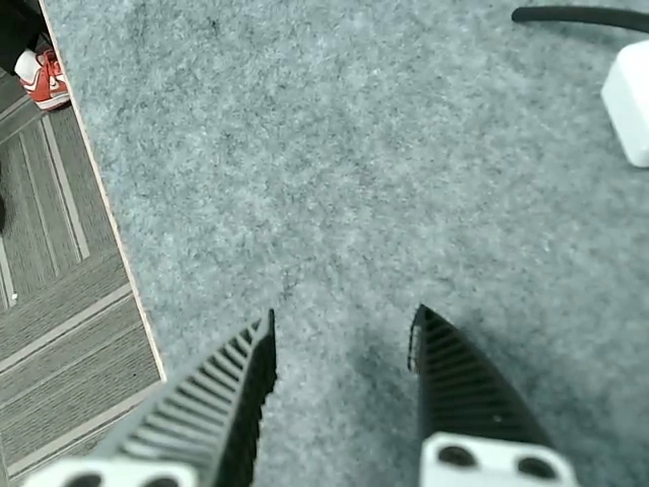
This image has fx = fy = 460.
[request] Say which is nearer to the lens: pixel (505,416) or pixel (281,442).
[reply] Pixel (505,416).
[request] Quick check: how far is pixel (281,442) from pixel (500,58)?
[reply] About 147 mm.
[request] Now find how far pixel (603,165) is from pixel (220,449).
[reply] About 131 mm.
[request] Length of the straight line joining pixel (505,416) and pixel (436,268)?
[reply] About 67 mm.
[request] what depth is pixel (436,268) at
[reply] About 146 mm.
[request] Camera distance of pixel (603,165)?
[reply] About 137 mm.
[request] what is distance of pixel (447,94) to the camera
[reply] About 159 mm.
[request] what's the gap in depth from pixel (220,449) to pixel (500,58)
[reply] About 77 mm.
